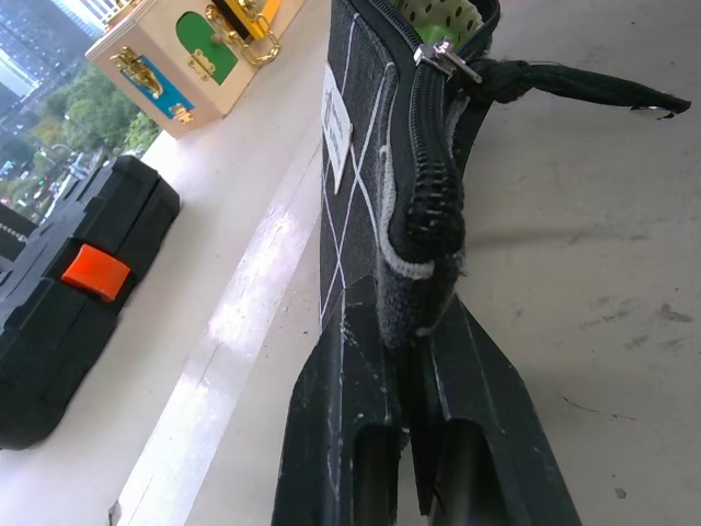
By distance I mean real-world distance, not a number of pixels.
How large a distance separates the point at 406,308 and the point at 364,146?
61mm

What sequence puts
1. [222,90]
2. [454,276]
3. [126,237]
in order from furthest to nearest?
[222,90], [126,237], [454,276]

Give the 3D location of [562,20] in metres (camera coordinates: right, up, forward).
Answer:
(0.107, 0.127, 0.218)

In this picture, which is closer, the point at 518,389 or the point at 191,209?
the point at 518,389

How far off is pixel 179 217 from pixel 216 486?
9.78 inches

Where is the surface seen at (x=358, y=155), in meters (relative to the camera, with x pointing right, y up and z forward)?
(0.002, 0.030, 0.116)

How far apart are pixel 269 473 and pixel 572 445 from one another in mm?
105

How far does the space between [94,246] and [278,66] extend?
10.16 inches

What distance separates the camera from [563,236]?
0.147 m

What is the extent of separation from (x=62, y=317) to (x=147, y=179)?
12.7 centimetres

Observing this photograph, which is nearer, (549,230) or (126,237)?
(549,230)

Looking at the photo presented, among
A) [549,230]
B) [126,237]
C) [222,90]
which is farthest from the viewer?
[222,90]

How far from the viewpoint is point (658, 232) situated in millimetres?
130

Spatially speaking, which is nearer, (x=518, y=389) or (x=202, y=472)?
(x=518, y=389)

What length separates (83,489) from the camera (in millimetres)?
217

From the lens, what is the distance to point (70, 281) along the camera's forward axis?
11.20 inches

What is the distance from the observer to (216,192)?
348mm

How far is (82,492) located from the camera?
0.215m

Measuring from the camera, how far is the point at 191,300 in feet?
0.884

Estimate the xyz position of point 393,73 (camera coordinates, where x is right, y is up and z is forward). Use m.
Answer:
(0.008, 0.038, 0.083)

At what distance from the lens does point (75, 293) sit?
0.921 feet

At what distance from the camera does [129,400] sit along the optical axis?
24.2 cm

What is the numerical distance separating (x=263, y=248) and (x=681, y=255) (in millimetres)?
199
